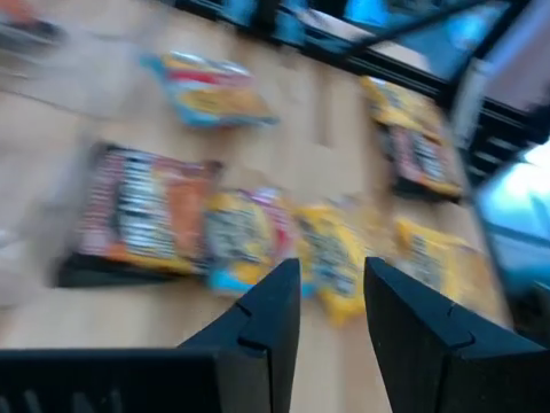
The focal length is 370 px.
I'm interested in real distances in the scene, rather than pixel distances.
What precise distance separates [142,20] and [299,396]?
21.73 inches

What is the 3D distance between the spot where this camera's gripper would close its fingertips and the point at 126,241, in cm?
24.6

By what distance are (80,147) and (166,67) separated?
131 millimetres

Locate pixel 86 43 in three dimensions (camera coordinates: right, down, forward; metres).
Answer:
(-0.242, -0.210, 0.490)

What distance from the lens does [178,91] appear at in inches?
16.51

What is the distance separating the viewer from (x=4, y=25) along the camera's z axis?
0.382 m

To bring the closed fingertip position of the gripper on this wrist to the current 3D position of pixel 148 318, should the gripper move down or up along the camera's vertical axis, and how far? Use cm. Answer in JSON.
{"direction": "down", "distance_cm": 7.3}

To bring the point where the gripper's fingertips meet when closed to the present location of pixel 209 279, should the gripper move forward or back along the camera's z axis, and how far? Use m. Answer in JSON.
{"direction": "forward", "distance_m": 0.213}

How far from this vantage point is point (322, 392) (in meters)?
0.323

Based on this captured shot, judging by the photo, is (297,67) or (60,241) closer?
(60,241)

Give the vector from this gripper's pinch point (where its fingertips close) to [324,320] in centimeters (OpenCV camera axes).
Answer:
(3.3, 9.4, 25.8)

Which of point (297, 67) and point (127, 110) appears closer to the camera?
point (127, 110)

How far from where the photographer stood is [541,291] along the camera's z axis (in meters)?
0.421

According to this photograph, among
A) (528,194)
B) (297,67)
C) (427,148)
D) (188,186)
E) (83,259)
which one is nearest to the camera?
(83,259)

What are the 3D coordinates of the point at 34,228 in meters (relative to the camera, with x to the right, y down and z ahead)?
(-0.205, 0.019, 0.328)

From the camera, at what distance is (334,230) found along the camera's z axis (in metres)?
0.401

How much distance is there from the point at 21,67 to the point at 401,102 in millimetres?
517

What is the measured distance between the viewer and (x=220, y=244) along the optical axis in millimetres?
328

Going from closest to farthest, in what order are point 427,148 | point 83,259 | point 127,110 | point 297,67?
1. point 83,259
2. point 127,110
3. point 427,148
4. point 297,67

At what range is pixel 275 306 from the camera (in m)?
0.073

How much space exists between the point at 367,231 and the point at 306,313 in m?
0.117

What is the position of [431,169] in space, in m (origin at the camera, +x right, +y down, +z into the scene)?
(0.223, -0.053, 0.516)

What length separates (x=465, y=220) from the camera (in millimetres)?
540

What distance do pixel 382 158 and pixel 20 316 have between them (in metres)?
0.472

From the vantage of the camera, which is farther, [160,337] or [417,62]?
[417,62]

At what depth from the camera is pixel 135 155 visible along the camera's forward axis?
347mm

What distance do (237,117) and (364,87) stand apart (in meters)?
0.325
